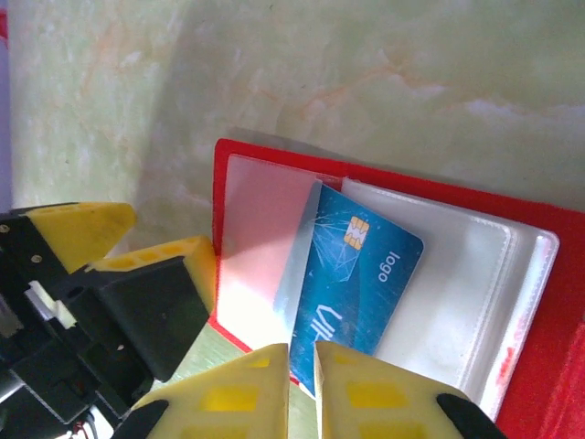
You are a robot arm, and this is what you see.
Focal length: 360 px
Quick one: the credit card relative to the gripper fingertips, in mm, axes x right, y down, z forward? 22, -12, 44
